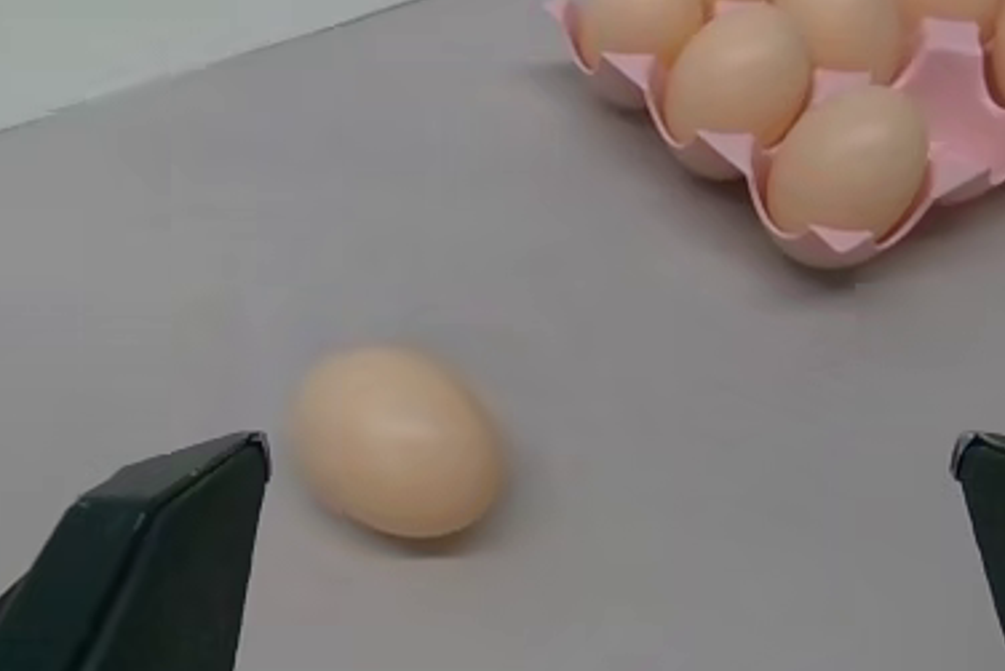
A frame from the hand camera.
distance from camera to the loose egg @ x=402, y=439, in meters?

Its depth is about 0.212m.

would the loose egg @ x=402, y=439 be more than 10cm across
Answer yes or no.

no

